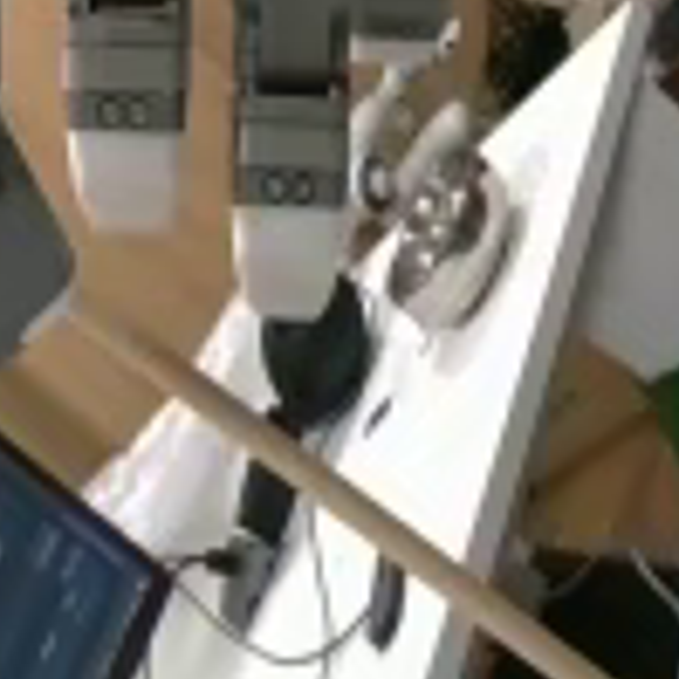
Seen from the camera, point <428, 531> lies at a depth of 61.9 centimeters.
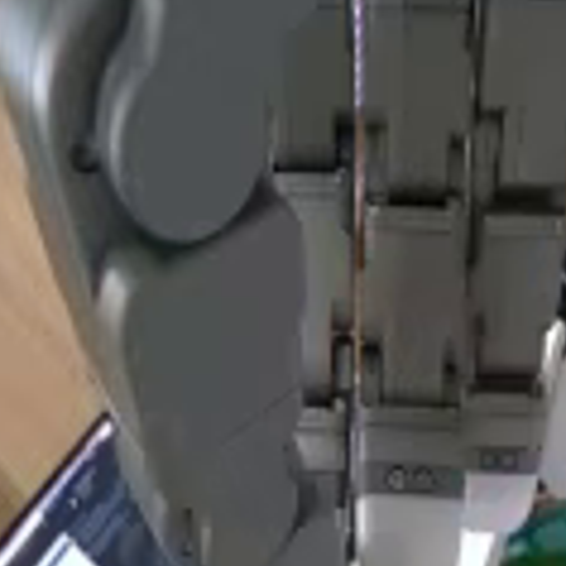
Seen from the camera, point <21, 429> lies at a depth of 244.0 centimeters.
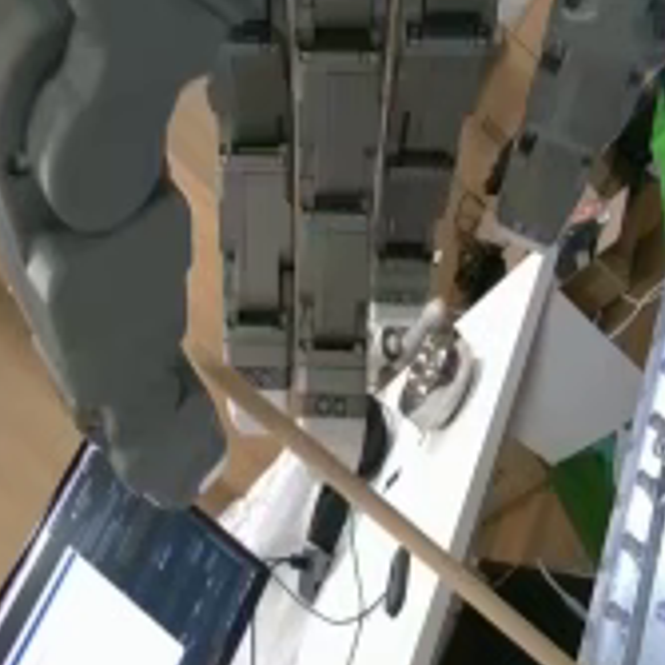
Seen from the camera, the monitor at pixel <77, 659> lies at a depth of 74.2 centimeters.
